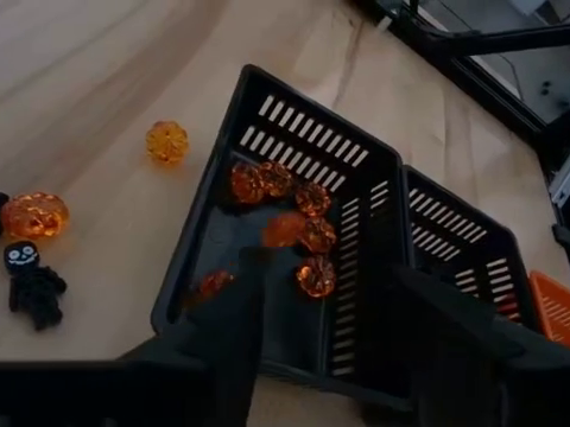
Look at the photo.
- how far should the hand go to the side and up or down to be in front of the small orange pumpkin trinket at (36, 212)
Report lengths in m.
- 0.120 meters left, then 0.002 meters up
- How far ahead, along the approach direction, is the small orange pumpkin trinket at (36, 212) from the gripper fingers, in m?
- 0.054 meters
- In camera terms, does the TCP go up or down to point at the black basket at (325, 349)?
- Down
- How far ahead of your fingertips is the black basket at (325, 349), counting only the way the gripper faces, in m?
- 0.075 meters
